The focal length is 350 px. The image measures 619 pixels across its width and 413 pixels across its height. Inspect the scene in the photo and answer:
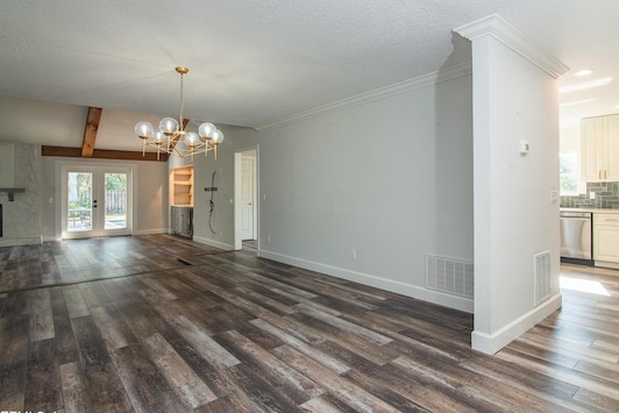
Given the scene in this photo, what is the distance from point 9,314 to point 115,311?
1026mm

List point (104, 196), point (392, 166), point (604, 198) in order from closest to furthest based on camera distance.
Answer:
point (392, 166) < point (604, 198) < point (104, 196)

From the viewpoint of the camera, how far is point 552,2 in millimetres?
2235

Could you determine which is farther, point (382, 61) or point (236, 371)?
point (382, 61)

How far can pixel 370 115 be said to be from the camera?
443cm

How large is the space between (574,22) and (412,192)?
81.8 inches

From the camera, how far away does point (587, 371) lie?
2400 mm

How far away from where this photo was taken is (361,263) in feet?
15.3

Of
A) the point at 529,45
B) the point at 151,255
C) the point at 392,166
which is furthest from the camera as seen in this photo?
the point at 151,255

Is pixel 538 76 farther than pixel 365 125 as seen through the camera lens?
No

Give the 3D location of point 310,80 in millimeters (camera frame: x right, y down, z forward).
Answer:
(7, -1442, 3898)

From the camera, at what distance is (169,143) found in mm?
4073

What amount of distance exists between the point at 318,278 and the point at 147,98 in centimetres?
339

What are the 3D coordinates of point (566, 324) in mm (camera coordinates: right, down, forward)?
(2394, 1090, 3243)

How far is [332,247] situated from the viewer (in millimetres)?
5136

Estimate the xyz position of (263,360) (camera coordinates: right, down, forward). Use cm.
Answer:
(-34, 113, 262)

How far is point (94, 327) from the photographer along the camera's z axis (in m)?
3.28

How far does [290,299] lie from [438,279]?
65.6 inches

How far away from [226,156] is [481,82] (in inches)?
233

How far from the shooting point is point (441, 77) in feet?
11.9

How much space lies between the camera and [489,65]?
254cm

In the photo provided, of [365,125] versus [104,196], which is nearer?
[365,125]

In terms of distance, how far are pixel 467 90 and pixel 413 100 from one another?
0.62 m
